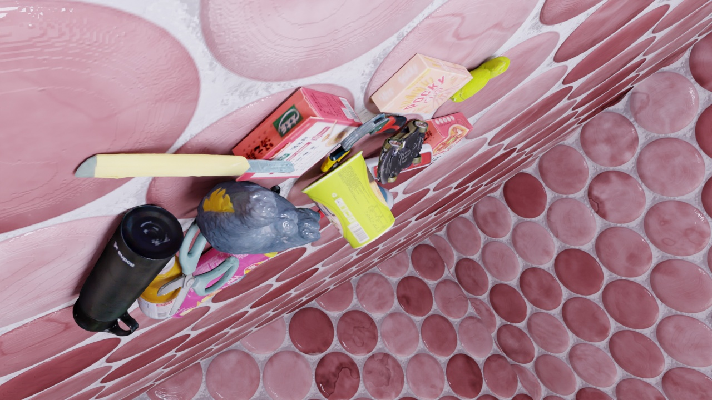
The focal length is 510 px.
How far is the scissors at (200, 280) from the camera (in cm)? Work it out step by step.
Opposite edges: (205, 238), (158, 295)
Physical span across the line of sight ≈ 10.5 cm
Span in the image = √((205 - 158)² + (295 - 238)²) = 74 px
Depth = focal length × physical span / span in the image = 510 × 10.5 / 74 = 72.4 cm
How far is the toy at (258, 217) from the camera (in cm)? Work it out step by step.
Opposite edges: (195, 217), (320, 217)
Physical span across the line of sight ≈ 15.4 cm
Span in the image = 320 - 195 = 125 px
Depth = focal length × physical span / span in the image = 510 × 15.4 / 125 = 62.8 cm
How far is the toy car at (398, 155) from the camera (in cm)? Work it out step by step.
Opposite edges: (375, 171), (427, 130)
Physical span across the line of sight ≈ 10.3 cm
Span in the image = √((427 - 375)² + (171 - 130)²) = 66 px
Depth = focal length × physical span / span in the image = 510 × 10.3 / 66 = 79.6 cm
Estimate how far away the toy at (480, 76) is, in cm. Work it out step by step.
Opposite edges: (450, 99), (506, 56)
Physical span across the line of sight ≈ 10.6 cm
Span in the image = √((506 - 450)² + (99 - 56)²) = 71 px
Depth = focal length × physical span / span in the image = 510 × 10.6 / 71 = 76.1 cm
